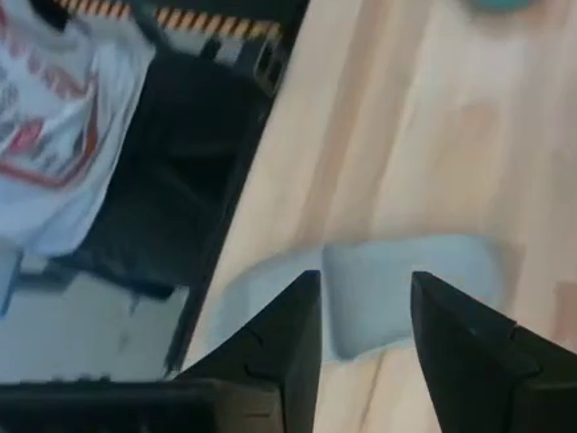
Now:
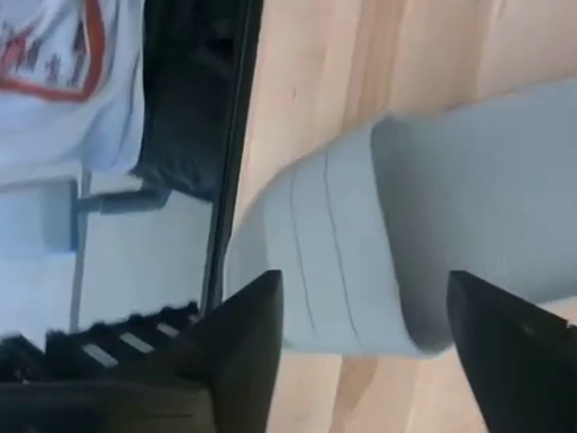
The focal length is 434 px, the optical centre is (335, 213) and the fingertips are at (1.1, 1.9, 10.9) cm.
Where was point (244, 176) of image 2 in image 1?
[222, 263]
